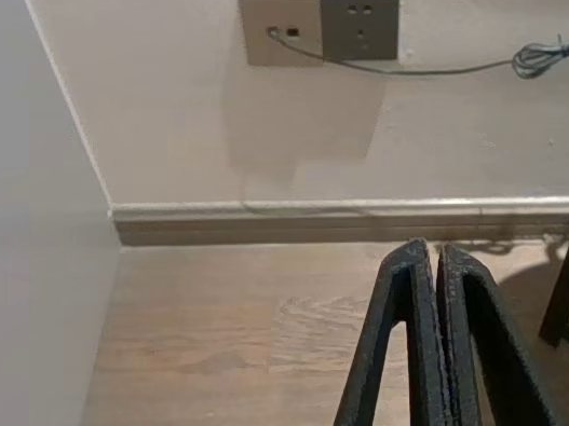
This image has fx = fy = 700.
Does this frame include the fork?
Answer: No.
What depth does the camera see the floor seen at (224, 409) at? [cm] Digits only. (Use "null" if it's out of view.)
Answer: 84.5
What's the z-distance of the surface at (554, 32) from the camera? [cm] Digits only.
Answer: 76.9
